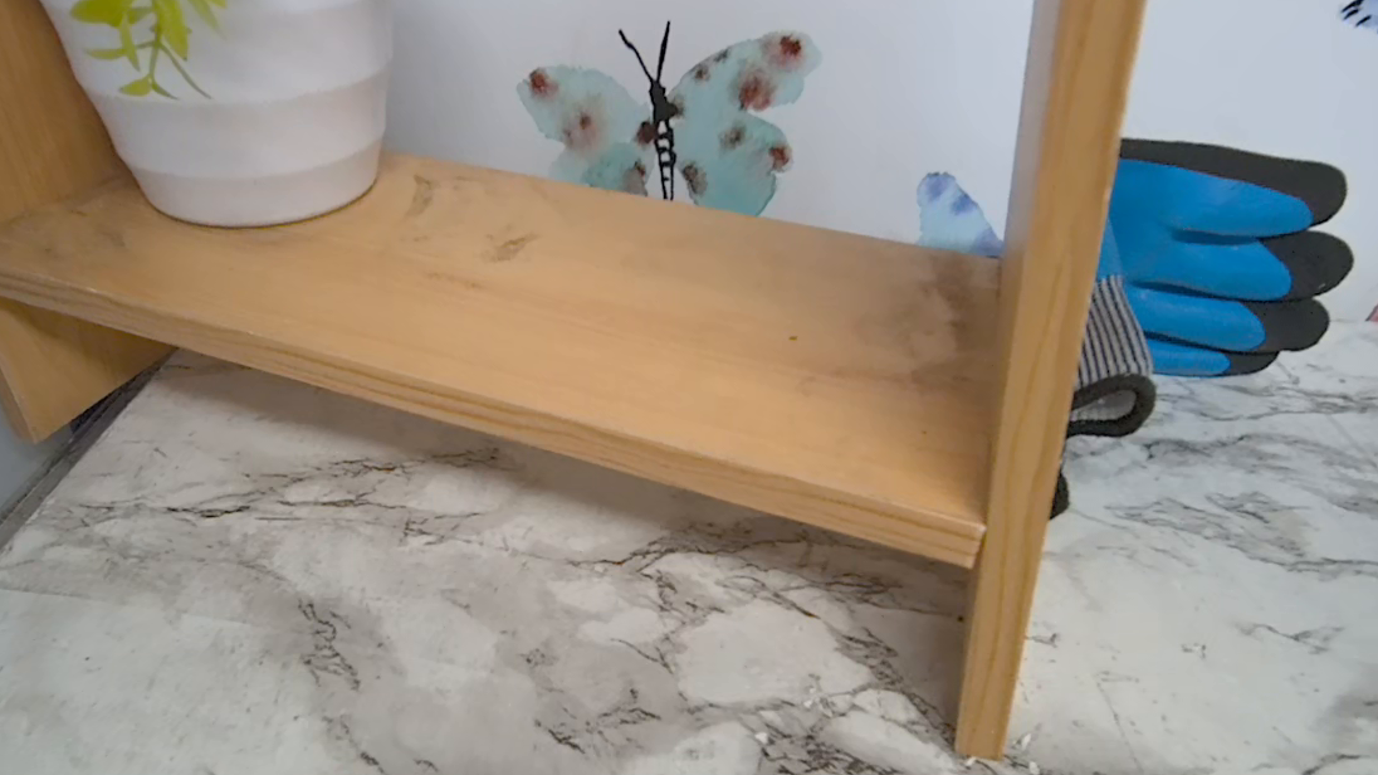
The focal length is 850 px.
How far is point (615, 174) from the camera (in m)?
0.466
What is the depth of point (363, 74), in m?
0.307
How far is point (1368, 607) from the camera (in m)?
0.285
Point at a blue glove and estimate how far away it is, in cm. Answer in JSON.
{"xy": [1221, 253], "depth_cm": 34.6}
